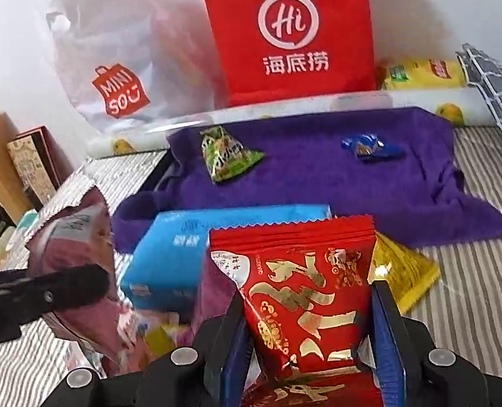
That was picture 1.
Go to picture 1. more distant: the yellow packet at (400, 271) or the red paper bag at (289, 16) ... The red paper bag
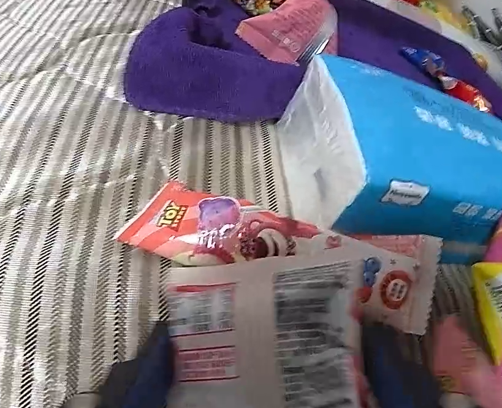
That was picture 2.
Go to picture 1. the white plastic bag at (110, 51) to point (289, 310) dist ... 50.3 centimeters
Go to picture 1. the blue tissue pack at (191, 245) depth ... 26.2 centimeters
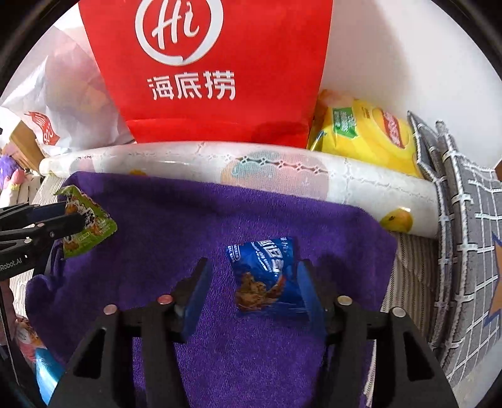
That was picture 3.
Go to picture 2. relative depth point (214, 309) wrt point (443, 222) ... -3.5 centimeters
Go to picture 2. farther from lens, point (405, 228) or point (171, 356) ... Point (405, 228)
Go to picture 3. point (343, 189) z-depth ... 13.8 centimeters
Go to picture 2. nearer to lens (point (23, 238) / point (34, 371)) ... Point (34, 371)
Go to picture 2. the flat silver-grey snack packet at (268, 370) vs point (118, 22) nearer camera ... The flat silver-grey snack packet at (268, 370)
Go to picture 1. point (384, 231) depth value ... 27.7 centimeters
